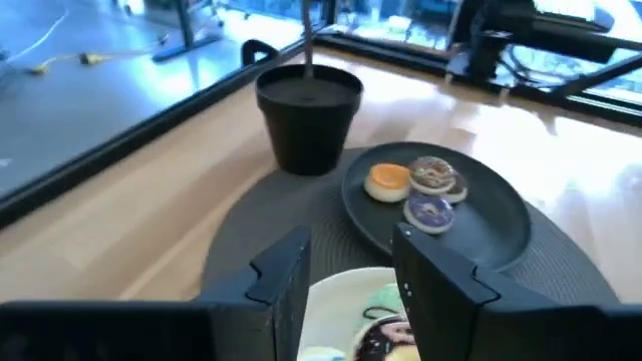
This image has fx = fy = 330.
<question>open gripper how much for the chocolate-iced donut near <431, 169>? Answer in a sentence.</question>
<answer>The width across the chocolate-iced donut near <431, 169> works out to 0.045 m.</answer>
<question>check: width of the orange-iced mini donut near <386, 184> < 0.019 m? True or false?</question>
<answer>false</answer>
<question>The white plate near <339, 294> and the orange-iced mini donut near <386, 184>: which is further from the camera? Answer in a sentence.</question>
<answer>Given the white plate near <339, 294> and the orange-iced mini donut near <386, 184>, the farther one from the lens is the orange-iced mini donut.</answer>
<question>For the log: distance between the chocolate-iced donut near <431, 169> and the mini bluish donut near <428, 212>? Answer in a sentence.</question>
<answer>A string stretched from the chocolate-iced donut near <431, 169> to the mini bluish donut near <428, 212> would measure 0.047 m.</answer>
